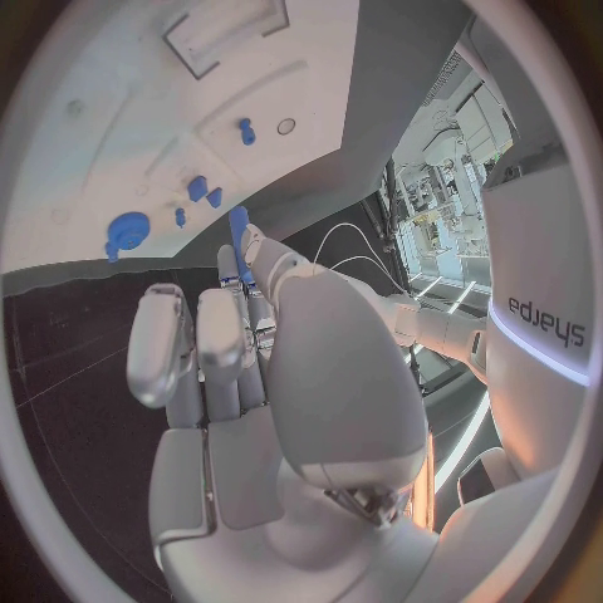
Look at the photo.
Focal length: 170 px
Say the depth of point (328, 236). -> 69.8cm.
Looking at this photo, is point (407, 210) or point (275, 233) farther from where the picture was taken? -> Point (407, 210).
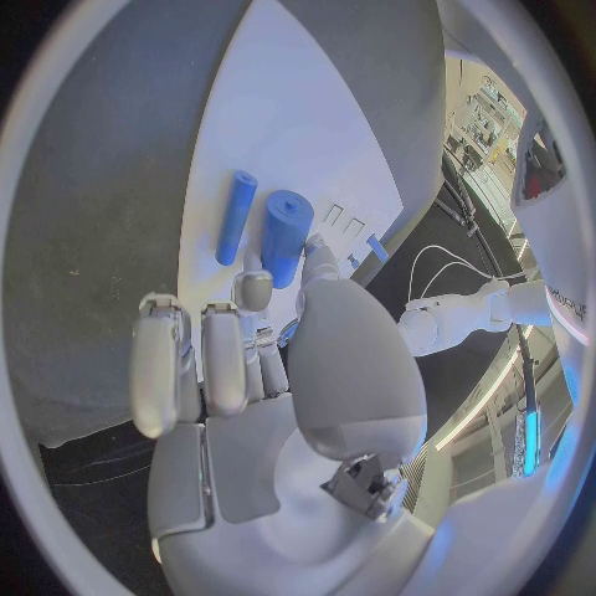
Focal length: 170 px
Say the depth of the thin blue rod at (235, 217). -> 8.9cm.
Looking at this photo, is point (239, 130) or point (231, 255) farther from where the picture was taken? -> Point (231, 255).
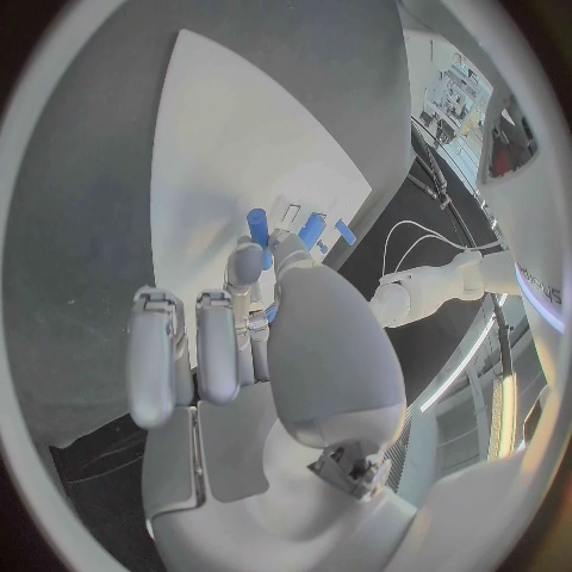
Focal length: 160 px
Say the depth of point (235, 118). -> 7.3cm.
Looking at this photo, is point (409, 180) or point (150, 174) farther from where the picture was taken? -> Point (409, 180).
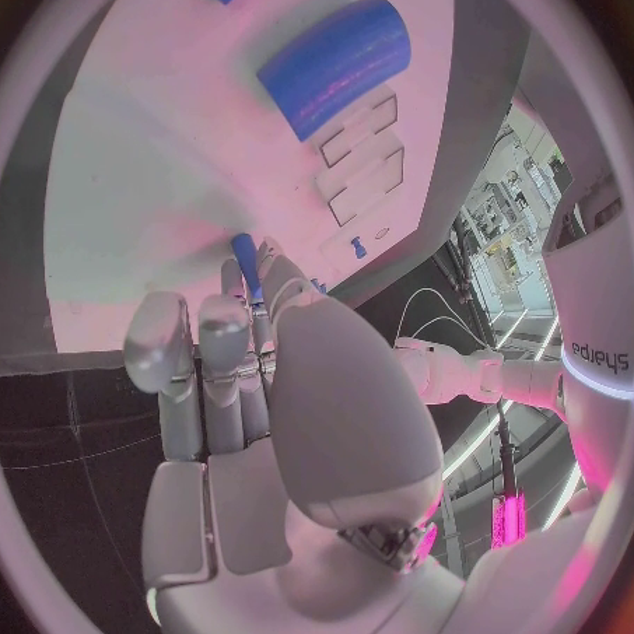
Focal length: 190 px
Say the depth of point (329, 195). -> 12.8cm.
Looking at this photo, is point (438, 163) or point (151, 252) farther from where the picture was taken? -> Point (438, 163).
